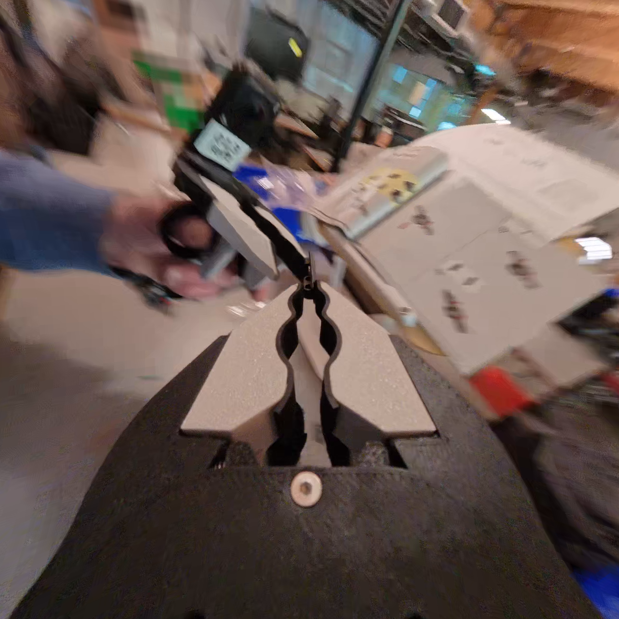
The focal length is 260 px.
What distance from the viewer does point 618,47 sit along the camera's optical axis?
3.604m

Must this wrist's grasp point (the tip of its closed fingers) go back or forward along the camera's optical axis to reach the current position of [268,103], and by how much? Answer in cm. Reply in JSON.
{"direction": "forward", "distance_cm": 6.0}

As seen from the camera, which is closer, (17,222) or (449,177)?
(17,222)

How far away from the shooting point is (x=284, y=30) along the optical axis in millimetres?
4828

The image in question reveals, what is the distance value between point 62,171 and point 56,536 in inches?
26.01

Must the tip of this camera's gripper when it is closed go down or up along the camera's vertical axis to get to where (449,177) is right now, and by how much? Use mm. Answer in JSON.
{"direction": "up", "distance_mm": 187}

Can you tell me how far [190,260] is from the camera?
22.4 cm

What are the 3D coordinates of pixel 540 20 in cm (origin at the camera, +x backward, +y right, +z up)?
(-431.9, 384.7, 480.7)

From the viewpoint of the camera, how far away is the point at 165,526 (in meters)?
0.044

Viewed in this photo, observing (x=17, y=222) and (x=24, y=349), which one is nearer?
(x=17, y=222)

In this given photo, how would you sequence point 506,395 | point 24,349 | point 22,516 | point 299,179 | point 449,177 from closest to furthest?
point 22,516
point 24,349
point 449,177
point 299,179
point 506,395

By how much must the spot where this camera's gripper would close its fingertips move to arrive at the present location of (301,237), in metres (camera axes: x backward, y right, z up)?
(-0.559, -0.023, 0.182)

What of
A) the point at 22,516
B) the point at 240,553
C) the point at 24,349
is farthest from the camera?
the point at 24,349

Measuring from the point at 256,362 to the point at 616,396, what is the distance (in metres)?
0.496

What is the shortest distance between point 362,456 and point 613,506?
0.508 metres

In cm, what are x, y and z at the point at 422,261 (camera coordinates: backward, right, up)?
(-36.2, 15.7, 6.7)

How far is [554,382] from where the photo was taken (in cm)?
130.5

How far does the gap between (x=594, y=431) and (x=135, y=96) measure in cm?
238.1

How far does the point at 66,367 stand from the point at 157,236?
21.9 cm

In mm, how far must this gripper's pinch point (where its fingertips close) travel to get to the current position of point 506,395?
2292

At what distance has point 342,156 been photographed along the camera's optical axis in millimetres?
1112

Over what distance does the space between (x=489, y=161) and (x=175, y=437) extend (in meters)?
0.552

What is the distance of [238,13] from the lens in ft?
15.601

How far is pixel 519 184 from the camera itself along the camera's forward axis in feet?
1.258

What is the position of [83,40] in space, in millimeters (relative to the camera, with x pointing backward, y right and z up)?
(-1458, -1271, 1510)

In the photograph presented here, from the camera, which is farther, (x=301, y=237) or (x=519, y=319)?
(x=301, y=237)

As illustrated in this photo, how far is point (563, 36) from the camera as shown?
408.7cm
